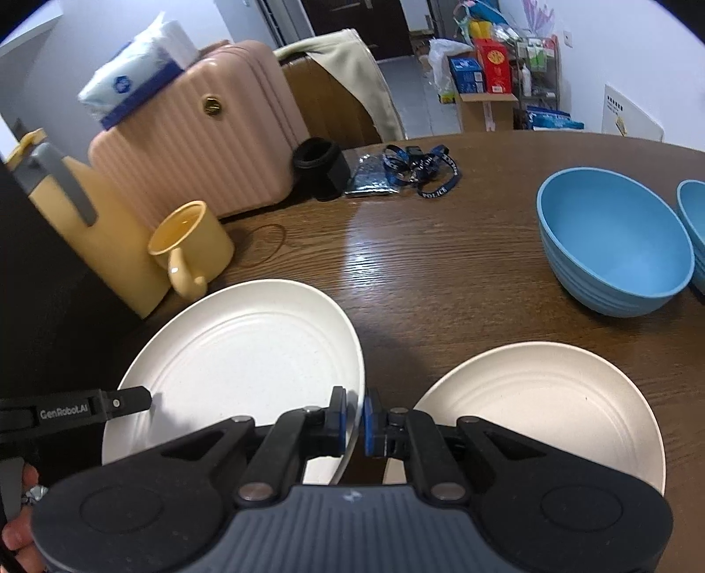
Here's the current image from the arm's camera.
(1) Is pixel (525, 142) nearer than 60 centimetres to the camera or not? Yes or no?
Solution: yes
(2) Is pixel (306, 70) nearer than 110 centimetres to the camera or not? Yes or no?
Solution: yes
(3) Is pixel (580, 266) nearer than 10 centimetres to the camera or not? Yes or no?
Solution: no
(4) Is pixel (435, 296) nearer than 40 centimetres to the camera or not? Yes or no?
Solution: yes
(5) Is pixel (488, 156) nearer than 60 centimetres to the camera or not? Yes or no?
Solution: yes
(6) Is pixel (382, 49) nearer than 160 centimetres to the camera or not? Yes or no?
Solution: no
